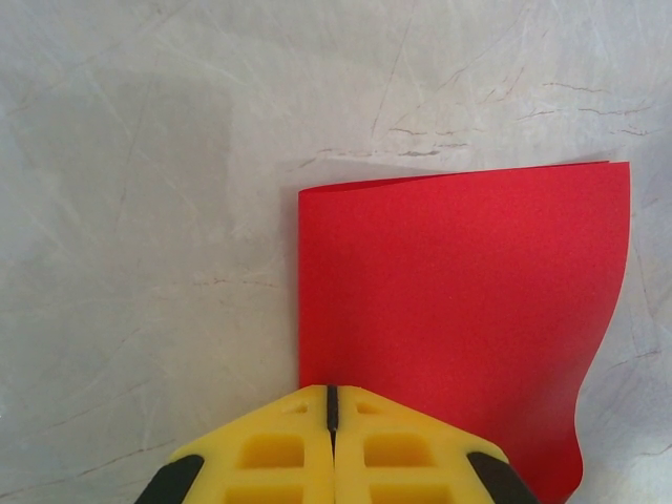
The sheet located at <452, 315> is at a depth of 4.1 inches.
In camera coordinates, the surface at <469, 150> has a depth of 3.7 inches.
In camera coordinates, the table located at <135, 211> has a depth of 2.8 inches.
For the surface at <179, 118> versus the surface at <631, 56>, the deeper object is the surface at <631, 56>.
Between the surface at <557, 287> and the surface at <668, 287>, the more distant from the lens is the surface at <668, 287>.
